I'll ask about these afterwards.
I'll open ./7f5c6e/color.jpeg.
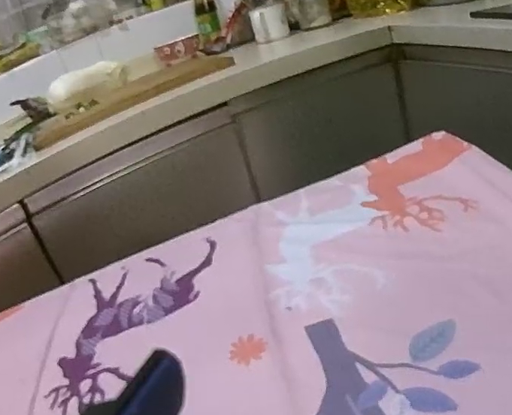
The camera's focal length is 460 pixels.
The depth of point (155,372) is 10.0 cm.
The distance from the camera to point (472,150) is 49.9 cm.
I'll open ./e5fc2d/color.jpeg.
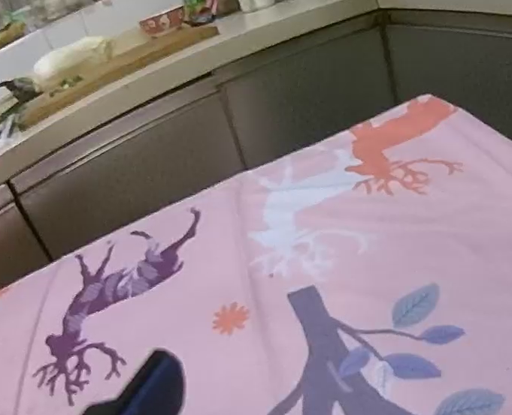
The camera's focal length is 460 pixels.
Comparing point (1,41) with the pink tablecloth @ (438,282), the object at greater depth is point (1,41).
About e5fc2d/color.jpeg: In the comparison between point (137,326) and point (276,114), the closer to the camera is point (137,326).
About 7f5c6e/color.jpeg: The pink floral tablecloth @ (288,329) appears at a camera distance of 35.9 cm.
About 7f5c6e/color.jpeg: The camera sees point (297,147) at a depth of 86.1 cm.
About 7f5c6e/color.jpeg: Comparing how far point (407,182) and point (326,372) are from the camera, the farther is point (407,182).
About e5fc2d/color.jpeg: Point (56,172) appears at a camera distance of 68.2 cm.
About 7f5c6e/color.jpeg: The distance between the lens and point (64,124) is 74.8 cm.
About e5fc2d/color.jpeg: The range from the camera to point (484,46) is 68.2 cm.
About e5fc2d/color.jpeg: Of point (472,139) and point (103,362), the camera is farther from point (472,139).
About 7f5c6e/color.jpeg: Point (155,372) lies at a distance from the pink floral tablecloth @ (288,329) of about 27.0 cm.
